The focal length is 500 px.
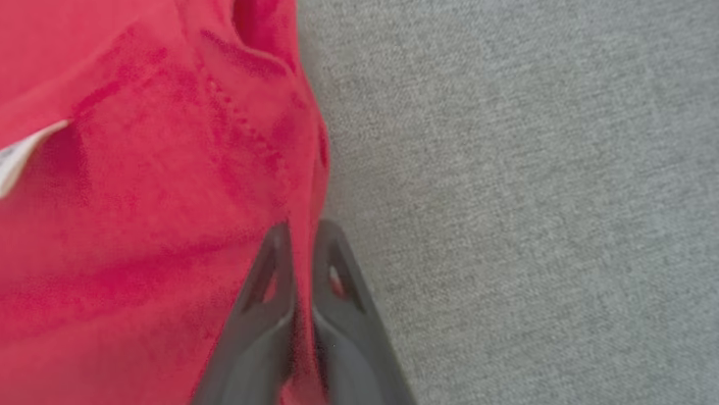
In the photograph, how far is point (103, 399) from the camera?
12.6cm

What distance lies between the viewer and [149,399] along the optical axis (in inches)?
4.99

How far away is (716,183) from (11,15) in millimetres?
195

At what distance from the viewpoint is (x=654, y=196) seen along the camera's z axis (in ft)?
0.427

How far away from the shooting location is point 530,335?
0.411 feet

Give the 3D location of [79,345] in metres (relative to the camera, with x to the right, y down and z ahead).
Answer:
(-0.074, 0.038, 0.126)

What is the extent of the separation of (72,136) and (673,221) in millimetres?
158

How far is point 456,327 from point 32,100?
129 mm

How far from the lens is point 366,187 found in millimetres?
128

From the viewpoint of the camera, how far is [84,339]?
0.126 meters

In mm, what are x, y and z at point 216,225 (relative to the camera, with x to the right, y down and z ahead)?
(-36, 6, 126)

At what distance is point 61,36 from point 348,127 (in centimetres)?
8.6

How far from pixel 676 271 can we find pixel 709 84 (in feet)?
0.160

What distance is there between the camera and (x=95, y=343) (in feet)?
0.413

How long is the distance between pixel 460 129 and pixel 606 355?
0.066m

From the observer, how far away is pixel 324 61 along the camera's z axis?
132 millimetres

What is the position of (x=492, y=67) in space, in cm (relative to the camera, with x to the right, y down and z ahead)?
(3.4, -3.4, 13.3)

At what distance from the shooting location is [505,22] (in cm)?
13.5
